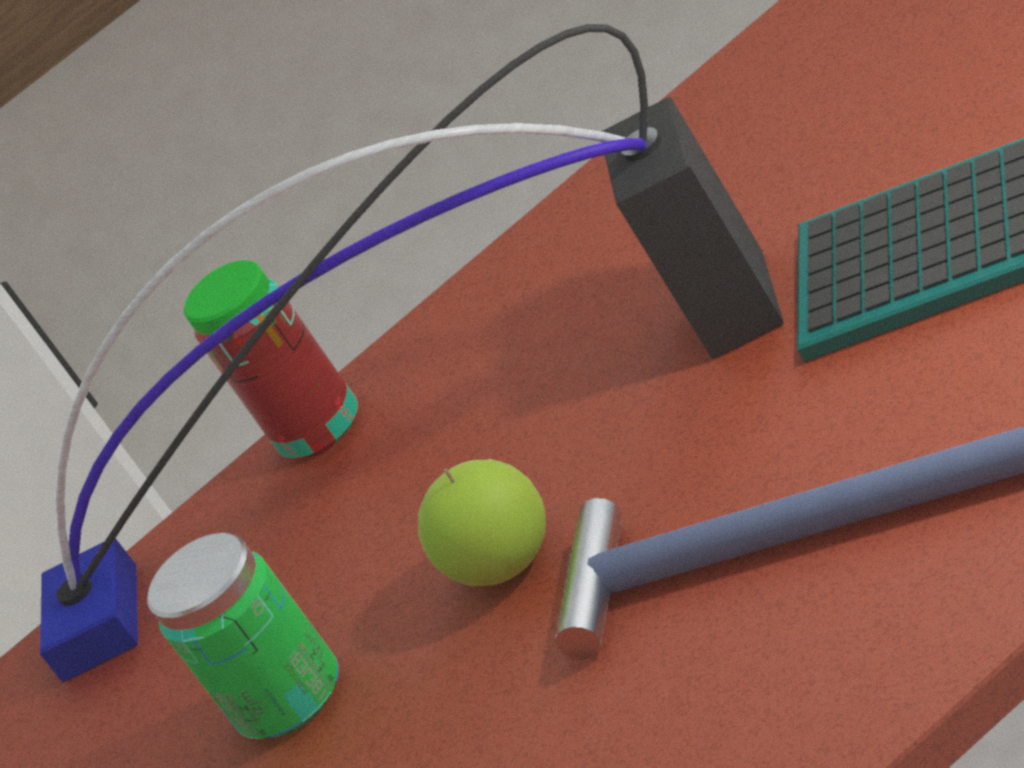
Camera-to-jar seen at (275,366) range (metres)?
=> 2.36
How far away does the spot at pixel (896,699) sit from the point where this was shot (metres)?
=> 1.94
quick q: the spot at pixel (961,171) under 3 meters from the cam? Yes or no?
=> Yes
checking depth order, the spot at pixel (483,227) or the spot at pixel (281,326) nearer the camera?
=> spot at pixel (281,326)
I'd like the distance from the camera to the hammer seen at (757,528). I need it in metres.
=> 2.08
